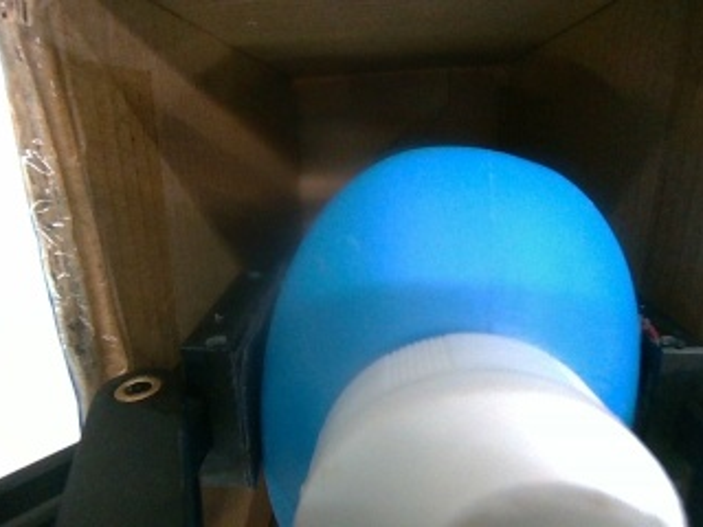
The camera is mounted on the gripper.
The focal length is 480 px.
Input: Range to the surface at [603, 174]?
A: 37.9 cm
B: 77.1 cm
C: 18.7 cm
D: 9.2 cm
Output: D
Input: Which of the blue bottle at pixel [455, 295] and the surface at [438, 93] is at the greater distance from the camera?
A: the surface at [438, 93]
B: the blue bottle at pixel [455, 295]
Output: A
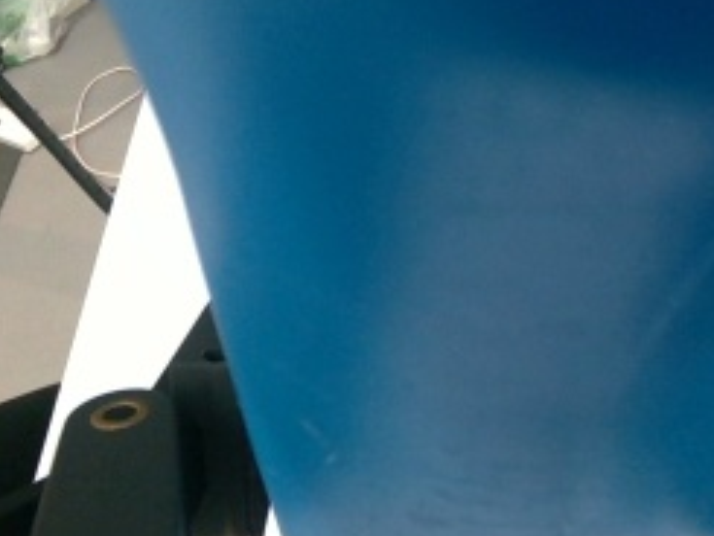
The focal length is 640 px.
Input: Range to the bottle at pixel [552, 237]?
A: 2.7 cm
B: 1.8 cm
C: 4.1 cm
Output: C
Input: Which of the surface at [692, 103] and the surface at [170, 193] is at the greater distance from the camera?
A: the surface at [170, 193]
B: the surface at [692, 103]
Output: A
